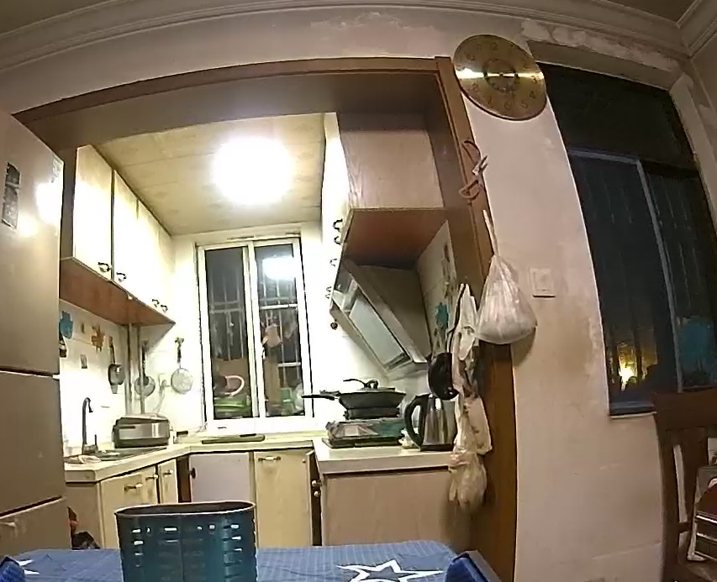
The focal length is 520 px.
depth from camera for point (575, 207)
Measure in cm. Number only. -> 167.7
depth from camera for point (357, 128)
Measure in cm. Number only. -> 196.8
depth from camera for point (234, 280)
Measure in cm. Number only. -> 382.0
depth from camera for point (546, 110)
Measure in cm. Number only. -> 176.3
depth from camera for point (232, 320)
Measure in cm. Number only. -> 375.9
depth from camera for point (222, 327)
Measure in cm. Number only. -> 373.5
